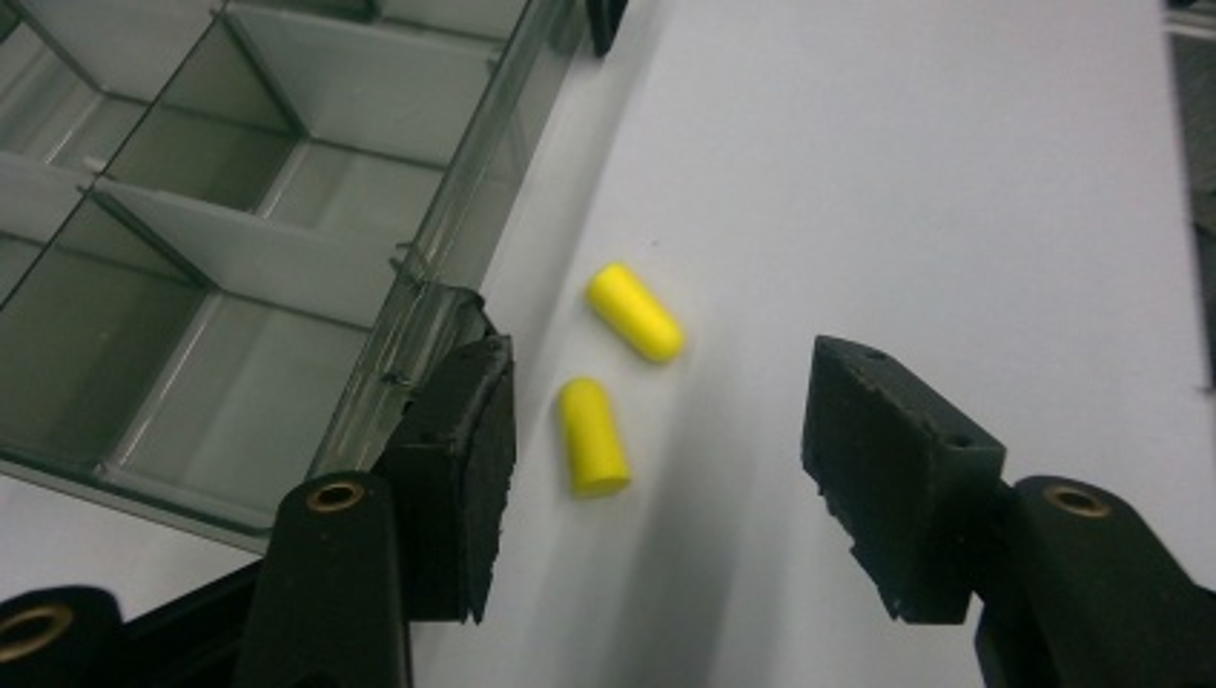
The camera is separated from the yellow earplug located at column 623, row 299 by 14 centimeters.
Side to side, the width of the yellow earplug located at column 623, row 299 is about 1 centimeter.
